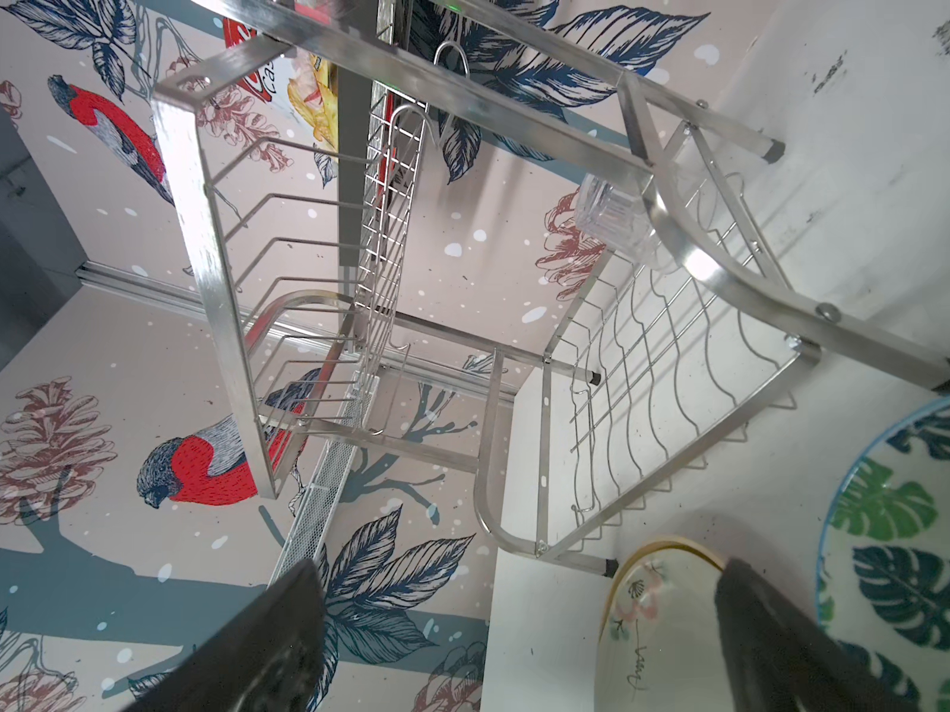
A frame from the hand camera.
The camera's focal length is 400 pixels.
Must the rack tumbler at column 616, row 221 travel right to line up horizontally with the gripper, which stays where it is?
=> no
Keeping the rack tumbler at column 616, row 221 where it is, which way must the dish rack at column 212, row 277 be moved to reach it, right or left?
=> right
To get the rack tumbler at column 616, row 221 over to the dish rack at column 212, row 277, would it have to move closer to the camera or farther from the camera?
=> closer
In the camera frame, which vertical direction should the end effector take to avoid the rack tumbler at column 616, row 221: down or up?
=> down
